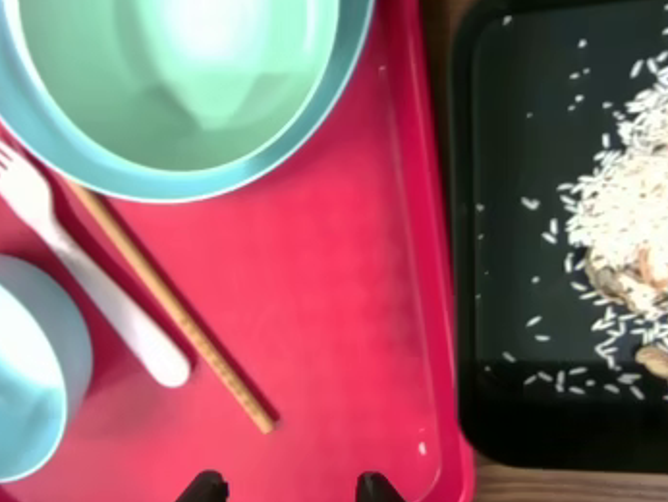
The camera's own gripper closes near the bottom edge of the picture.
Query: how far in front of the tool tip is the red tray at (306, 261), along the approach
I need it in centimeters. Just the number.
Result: 19.3
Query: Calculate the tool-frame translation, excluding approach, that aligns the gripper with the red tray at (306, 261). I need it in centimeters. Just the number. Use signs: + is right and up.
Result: 0.6, -4.5
